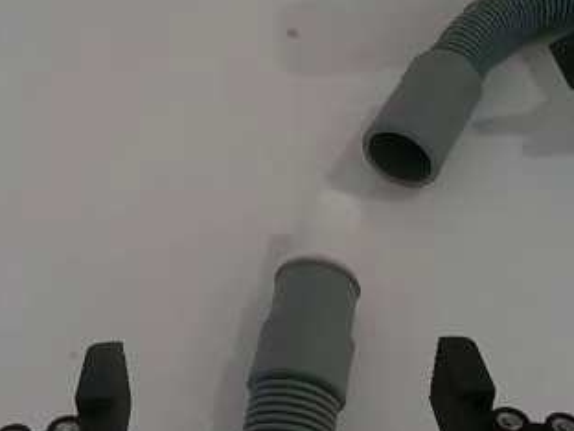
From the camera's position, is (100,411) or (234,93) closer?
(100,411)

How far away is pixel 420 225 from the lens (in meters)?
0.228

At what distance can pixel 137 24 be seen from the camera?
0.929 feet

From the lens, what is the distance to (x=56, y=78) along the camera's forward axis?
260 mm

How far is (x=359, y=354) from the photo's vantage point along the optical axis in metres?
0.196

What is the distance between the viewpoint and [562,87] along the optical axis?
28.1 centimetres

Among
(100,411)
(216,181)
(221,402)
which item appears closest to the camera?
(100,411)

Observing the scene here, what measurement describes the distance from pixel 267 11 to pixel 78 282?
145 millimetres

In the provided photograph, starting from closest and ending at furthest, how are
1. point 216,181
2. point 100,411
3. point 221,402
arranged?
1. point 100,411
2. point 221,402
3. point 216,181

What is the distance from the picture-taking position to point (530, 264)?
0.221 m

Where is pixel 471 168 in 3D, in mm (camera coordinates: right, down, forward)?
(61, -15, 247)

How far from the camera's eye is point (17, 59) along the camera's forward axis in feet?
0.869

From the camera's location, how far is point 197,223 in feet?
0.725

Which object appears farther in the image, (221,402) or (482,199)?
(482,199)

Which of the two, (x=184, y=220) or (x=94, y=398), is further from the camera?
(x=184, y=220)

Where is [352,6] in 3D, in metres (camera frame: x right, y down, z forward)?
(0.026, -0.084, 0.303)

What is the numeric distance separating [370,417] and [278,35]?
0.160 meters

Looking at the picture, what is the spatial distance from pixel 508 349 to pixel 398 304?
0.033 m

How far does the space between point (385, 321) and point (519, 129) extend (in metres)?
0.099

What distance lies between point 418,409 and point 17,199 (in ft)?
0.442

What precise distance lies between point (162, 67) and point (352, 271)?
4.38 inches

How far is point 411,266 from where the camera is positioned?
8.56 inches

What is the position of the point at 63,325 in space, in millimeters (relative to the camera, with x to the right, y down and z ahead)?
(-61, 30, 194)
